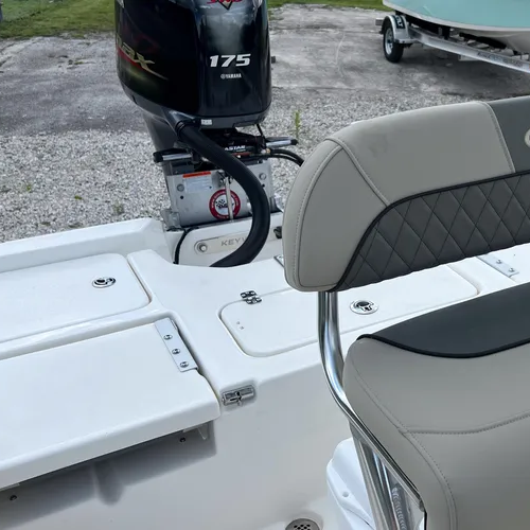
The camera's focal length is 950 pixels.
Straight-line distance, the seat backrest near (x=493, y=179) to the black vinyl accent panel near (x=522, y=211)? Approx. 10 centimetres
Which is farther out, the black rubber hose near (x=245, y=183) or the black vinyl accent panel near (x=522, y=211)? The black rubber hose
